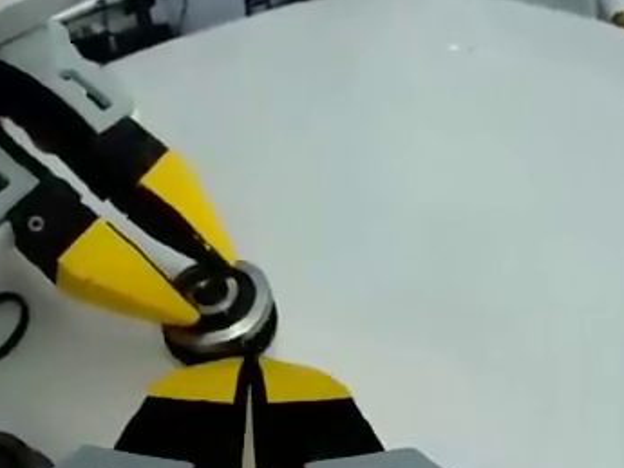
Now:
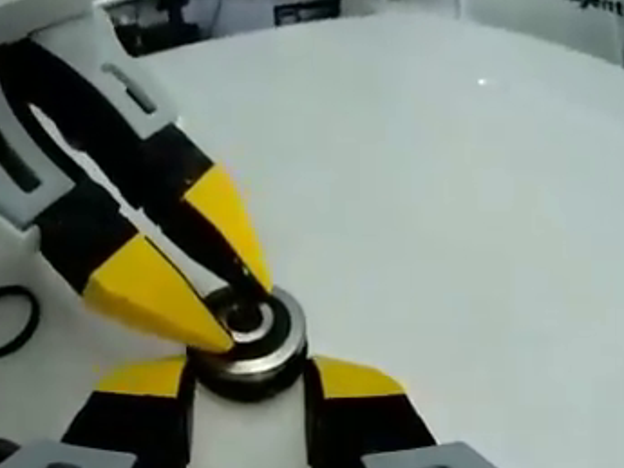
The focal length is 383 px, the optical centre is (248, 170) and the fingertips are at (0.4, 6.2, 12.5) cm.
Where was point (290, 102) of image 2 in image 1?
[254, 87]
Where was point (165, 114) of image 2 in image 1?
[120, 109]
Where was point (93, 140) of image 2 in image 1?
[59, 141]
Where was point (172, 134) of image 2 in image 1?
[128, 126]
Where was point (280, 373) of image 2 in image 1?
[248, 342]
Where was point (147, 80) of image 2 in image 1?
[103, 80]
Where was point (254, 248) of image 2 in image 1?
[212, 224]
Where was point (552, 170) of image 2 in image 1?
[523, 126]
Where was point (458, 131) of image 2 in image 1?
[424, 97]
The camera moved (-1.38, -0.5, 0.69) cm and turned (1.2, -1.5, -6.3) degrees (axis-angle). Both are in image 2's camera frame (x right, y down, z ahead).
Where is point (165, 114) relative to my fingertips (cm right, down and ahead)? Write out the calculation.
Match in image 1: (120, 109)
Lens distortion: too large to triangulate
Estimated depth: about 13.4 cm
Right of the camera = (x - centre x) * depth / focal length = (165 - 248) * 13.4 / 383 = -2.9 cm
Down from the camera = (y - centre y) * depth / focal length = (114 - 170) * 13.4 / 383 = -2.0 cm
From the fingertips = (right, down, depth) - fingertips = (-2.9, -2.0, 13.4) - (0.4, 6.2, 12.5) = (-3.3, -8.2, 0.9) cm
If I closed now, would that point be between the fingertips? no
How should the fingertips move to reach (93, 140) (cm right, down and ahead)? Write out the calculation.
Match in image 1: (59, 141)
Lens distortion: too large to triangulate
Estimated depth: about 13.5 cm
Right of the camera: about -5.8 cm
Down from the camera: about -1.1 cm
From the fingertips = (right, down, depth) - fingertips = (-5.8, -1.1, 13.5) - (0.4, 6.2, 12.5) = (-6.2, -7.3, 1.0) cm
If I closed now, would that point be between the fingertips? no
